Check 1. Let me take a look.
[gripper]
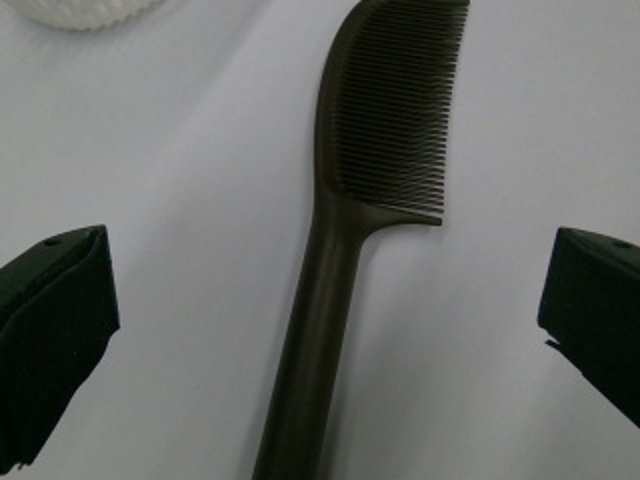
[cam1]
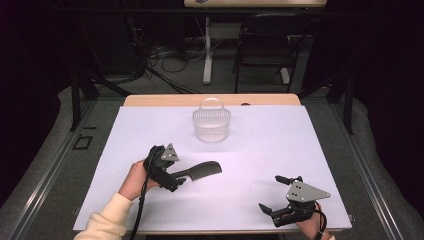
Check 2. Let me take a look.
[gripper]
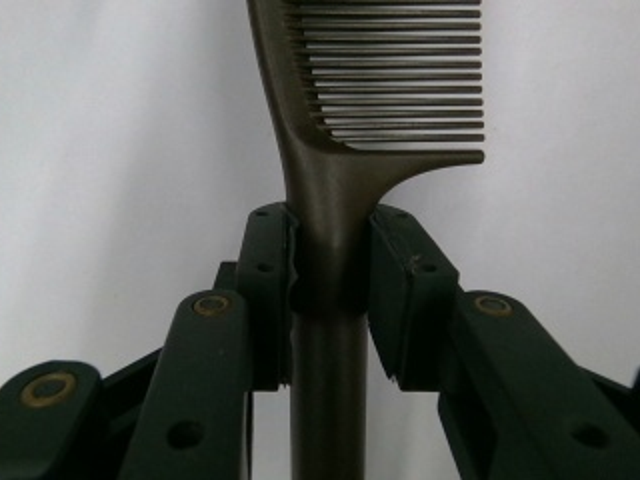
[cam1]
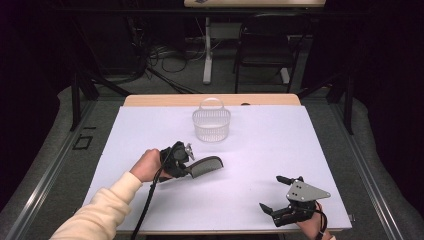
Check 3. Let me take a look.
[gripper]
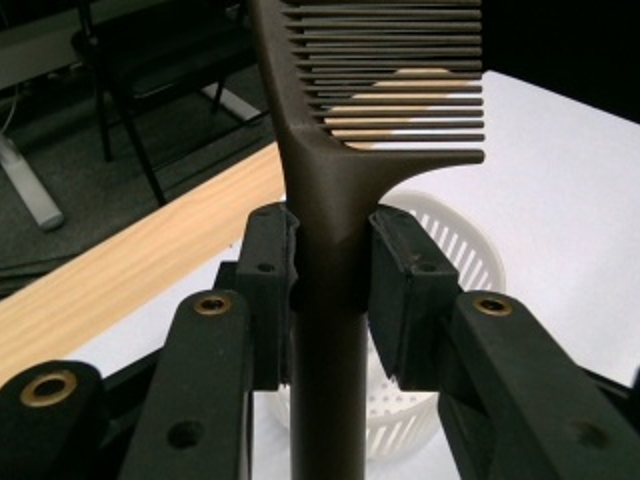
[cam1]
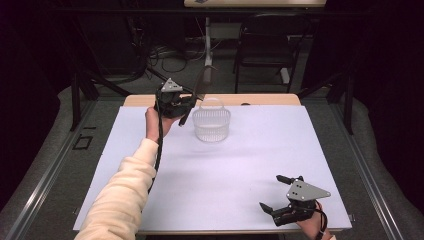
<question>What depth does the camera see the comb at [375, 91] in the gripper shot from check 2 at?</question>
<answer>8.8 centimeters</answer>
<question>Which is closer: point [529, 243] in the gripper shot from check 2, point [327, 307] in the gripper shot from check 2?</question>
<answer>point [327, 307] in the gripper shot from check 2</answer>
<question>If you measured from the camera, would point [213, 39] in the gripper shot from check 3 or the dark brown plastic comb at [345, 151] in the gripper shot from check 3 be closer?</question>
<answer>the dark brown plastic comb at [345, 151] in the gripper shot from check 3</answer>
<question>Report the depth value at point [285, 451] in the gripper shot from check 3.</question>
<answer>24.8 centimeters</answer>
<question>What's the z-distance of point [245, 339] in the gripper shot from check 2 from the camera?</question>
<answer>6.5 centimeters</answer>
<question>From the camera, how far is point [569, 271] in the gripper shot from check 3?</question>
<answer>33.8 centimeters</answer>
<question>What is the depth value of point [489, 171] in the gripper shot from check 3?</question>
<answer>41.5 centimeters</answer>
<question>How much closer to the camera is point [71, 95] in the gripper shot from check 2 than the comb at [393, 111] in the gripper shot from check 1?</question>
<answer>3.6 centimeters</answer>
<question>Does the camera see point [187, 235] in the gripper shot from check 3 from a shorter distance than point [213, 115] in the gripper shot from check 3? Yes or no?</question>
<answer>yes</answer>
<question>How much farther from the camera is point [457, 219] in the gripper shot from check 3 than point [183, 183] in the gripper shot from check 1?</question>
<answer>7.4 centimeters</answer>
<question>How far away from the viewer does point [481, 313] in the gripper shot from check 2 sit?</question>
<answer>7.3 centimeters</answer>
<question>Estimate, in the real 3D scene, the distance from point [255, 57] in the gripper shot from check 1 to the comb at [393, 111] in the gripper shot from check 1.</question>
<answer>6.6 centimeters</answer>
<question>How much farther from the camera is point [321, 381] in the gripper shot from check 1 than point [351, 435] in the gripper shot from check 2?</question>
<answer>3.1 centimeters</answer>
